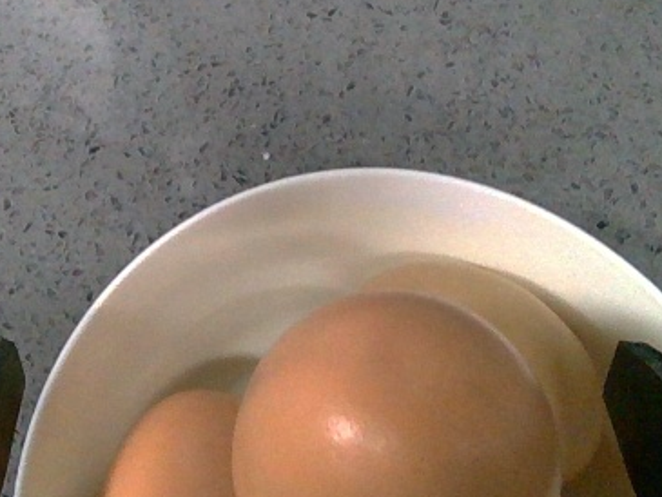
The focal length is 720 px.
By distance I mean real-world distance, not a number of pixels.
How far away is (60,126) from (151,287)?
9.4cm

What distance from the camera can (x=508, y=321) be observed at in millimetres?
133

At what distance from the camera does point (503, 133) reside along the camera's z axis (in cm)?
20.6

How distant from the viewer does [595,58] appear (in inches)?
8.63

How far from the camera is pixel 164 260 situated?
0.133 m

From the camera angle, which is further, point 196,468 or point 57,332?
point 57,332

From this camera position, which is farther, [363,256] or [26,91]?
[26,91]

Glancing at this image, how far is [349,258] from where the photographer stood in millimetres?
148

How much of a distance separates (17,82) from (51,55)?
1.4 cm

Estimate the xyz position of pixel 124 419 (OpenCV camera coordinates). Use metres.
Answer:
(-0.039, 0.032, 0.133)

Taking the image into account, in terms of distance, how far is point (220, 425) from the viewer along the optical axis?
12.7 centimetres

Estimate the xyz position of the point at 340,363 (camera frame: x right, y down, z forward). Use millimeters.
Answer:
(1, 13, 84)

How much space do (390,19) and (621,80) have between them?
6.9 cm

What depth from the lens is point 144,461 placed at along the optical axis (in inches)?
4.79

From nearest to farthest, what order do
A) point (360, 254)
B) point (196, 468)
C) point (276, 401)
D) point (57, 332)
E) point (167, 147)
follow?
point (276, 401) → point (196, 468) → point (360, 254) → point (57, 332) → point (167, 147)

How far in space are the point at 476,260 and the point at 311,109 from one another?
8.6cm

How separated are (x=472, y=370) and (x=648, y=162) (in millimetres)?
141

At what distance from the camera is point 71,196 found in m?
0.193

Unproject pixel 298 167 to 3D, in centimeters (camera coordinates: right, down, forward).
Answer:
(-0.9, -2.2, 19.9)

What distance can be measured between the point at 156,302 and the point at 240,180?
0.068m

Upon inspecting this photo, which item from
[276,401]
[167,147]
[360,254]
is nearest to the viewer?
[276,401]

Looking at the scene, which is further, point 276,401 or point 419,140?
point 419,140

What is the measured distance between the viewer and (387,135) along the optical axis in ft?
0.671
